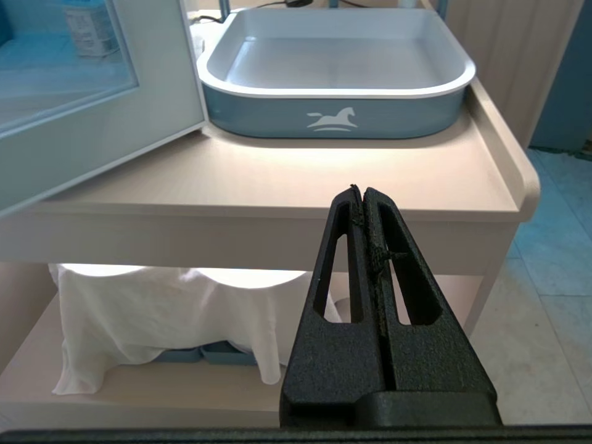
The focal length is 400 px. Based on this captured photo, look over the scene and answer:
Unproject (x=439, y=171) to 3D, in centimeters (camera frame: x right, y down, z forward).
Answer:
(15.0, -5.2, 40.8)

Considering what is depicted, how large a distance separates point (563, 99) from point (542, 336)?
1179 mm

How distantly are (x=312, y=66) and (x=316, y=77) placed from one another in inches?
1.61

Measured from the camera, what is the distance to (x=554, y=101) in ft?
5.77

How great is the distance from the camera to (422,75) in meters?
0.58

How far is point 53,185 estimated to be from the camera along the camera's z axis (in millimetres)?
382

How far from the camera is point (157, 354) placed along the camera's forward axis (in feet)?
2.54

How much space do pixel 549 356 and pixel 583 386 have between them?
0.365 feet

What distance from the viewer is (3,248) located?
46.2cm

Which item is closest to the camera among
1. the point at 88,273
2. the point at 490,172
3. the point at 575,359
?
the point at 490,172

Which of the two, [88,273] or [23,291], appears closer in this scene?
[88,273]

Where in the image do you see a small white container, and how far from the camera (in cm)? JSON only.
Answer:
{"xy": [90, 28], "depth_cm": 50.9}

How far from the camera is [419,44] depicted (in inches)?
26.27

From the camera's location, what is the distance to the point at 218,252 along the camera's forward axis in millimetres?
435

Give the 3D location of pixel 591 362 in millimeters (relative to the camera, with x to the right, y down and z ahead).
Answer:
(879, 419, 1120)

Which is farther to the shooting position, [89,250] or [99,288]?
[99,288]

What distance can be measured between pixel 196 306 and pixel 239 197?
33.7 centimetres

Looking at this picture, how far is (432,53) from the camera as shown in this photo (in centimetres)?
60.5
